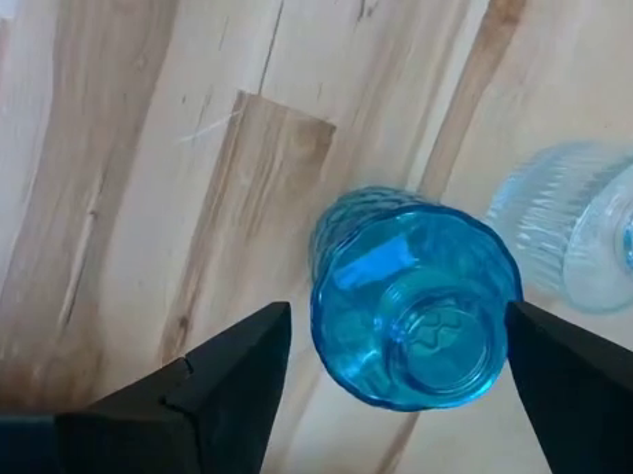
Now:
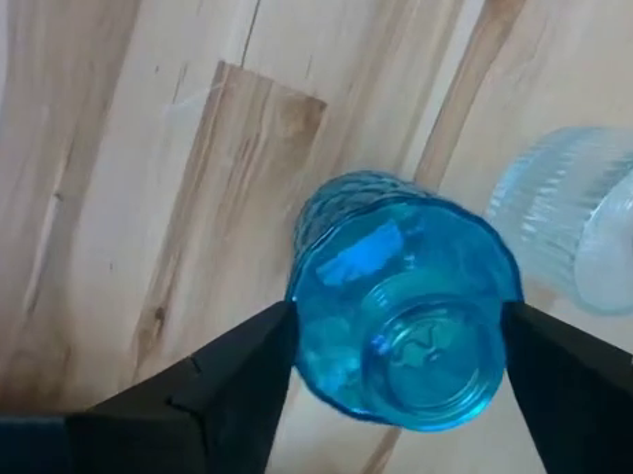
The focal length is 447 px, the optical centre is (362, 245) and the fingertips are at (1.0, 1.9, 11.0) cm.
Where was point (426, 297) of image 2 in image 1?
[436, 289]
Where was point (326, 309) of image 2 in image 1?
[346, 305]
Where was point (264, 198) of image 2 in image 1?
[279, 214]
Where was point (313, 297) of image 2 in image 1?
[335, 295]
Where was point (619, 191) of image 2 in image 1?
[601, 200]
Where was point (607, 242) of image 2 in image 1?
[592, 246]
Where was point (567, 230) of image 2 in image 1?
[556, 236]
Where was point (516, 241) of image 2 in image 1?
[513, 248]
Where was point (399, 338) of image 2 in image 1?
[414, 326]
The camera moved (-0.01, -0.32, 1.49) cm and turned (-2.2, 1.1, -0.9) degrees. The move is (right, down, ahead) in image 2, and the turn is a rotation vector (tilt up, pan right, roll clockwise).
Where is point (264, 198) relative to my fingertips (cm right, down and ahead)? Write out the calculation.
Match in image 1: (279, 214)
Lens distortion: small
With the camera's turn undone = (279, 214) rotated by (2.2, -1.1, 0.9) degrees = (270, 195)
Shift in x = 270 - 264 = 6 px, too small to triangulate
Estimated depth ~ 18.4 cm
Right of the camera = (x - centre x) * depth / focal length = (264 - 362) * 18.4 / 447 = -4.0 cm
Down from the camera = (y - centre y) * depth / focal length = (198 - 245) * 18.4 / 447 = -1.9 cm
Offset = (right, down, depth) - fingertips = (-4.0, -1.9, 18.4) - (1.0, 1.9, 11.0) = (-5.0, -3.8, 7.4) cm
Between the fingers? no
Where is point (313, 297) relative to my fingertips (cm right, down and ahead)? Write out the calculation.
Match in image 1: (335, 295)
Lens distortion: small
With the camera's turn undone = (335, 295) rotated by (2.2, -1.1, 0.9) degrees = (326, 277)
Shift in y = 277 - 297 = -20 px
Pixels from centre = 277 - 245 = 32 px
Depth = (focal length * move down - pixels from centre * move ahead) / shift = (447 * (-0.32) - 32 * 1.49) / (-20) = (-143.04 - 47.68) / (-20) = -190.72 / (-20) = 9.5 cm
Right of the camera = (x - centre x) * depth / focal length = (313 - 362) * 9.5 / 447 = -1.0 cm
Down from the camera = (y - centre y) * depth / focal length = (297 - 245) * 9.5 / 447 = 1.1 cm
Offset = (right, down, depth) - fingertips = (-1.0, 1.1, 9.5) - (1.0, 1.9, 11.0) = (-2.0, -0.8, -1.5) cm
Between the fingers? maybe
